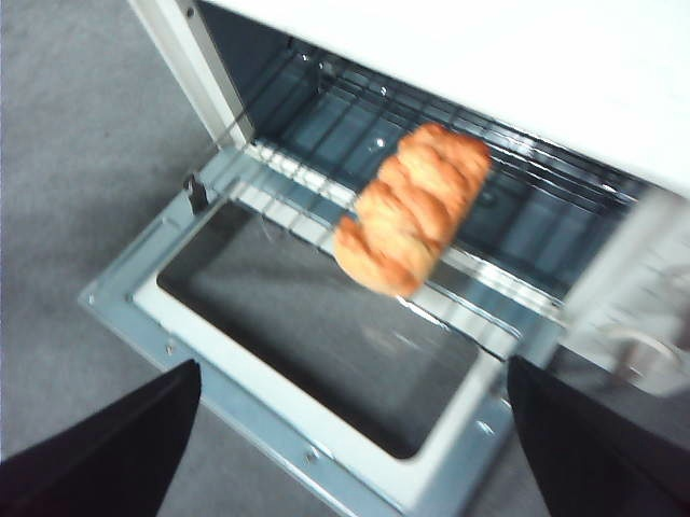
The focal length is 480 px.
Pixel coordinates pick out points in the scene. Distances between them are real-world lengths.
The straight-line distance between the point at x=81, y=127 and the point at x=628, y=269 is 19.4 inches.
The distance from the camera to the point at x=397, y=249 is 10.0 inches.
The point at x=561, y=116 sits 6.7 inches from the camera.
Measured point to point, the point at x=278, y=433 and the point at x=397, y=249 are 5.4 inches apart.
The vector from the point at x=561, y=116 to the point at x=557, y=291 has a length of 6.6 inches.
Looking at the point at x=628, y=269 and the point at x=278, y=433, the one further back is the point at x=278, y=433.
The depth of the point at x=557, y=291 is 12.2 inches.
